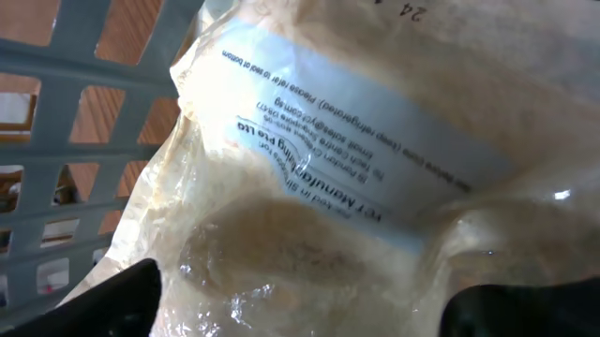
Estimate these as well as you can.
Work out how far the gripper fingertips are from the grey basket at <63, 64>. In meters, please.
0.097m.
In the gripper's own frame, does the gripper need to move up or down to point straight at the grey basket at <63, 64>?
Up.
